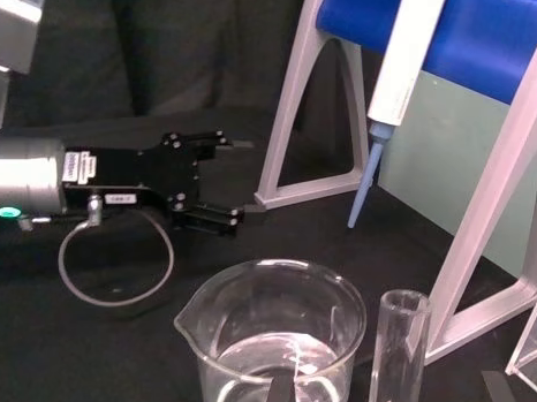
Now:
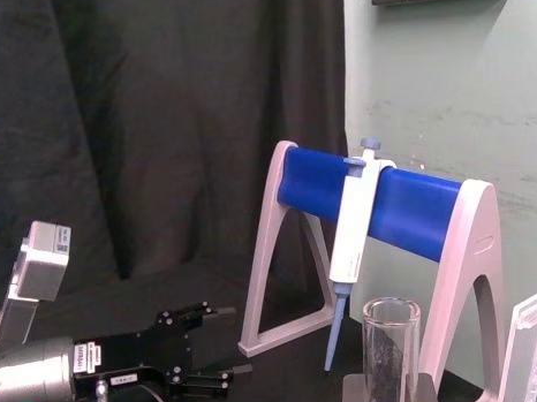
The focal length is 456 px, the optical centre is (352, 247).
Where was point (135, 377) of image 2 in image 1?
[133, 198]
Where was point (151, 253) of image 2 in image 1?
[169, 92]
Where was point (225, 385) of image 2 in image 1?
[234, 222]
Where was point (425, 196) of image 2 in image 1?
[508, 16]
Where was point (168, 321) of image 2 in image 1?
[176, 145]
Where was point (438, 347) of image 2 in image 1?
[487, 213]
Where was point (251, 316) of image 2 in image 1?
[272, 164]
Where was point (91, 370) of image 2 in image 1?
[83, 181]
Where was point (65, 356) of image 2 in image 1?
[52, 159]
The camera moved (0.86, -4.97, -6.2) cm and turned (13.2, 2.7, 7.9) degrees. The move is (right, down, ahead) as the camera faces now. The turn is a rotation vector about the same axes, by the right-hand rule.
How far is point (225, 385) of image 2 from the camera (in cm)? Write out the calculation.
Same point in image 1: (234, 222)
Lens distortion: small
With the camera's turn undone = (234, 222) rotated by (-13.2, -2.7, -7.9) degrees = (213, 347)
Shift in y = 347 - 385 = -38 px
Pixels from centre = 347 - 247 = 100 px
Depth = (focal length × move down - pixels from centre × move ahead) / shift = (456 × (-4.97) - 100 × (-6.2)) / (-38) = (-2266.32 - (-620)) / (-38) = -1646.32 / (-38) = 43.3 cm
